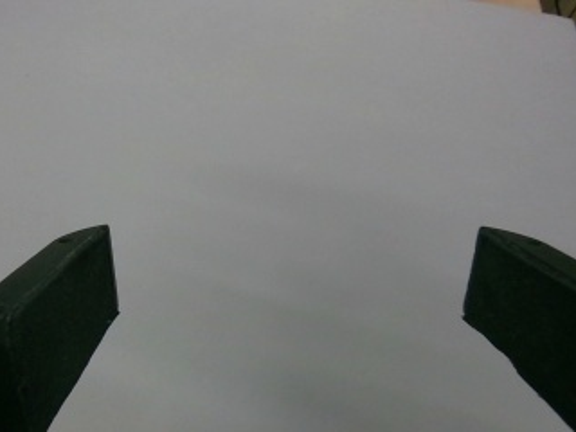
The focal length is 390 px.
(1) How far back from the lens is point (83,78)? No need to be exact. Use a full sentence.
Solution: Seen from the camera, point (83,78) lies at a depth of 24 cm.
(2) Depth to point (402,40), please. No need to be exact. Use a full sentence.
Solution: Point (402,40) sits 30 cm from the camera.
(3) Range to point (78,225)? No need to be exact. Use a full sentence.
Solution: The depth of point (78,225) is 18 cm.
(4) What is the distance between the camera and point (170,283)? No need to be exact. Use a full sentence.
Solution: The picture puts point (170,283) at a depth of 16 cm.
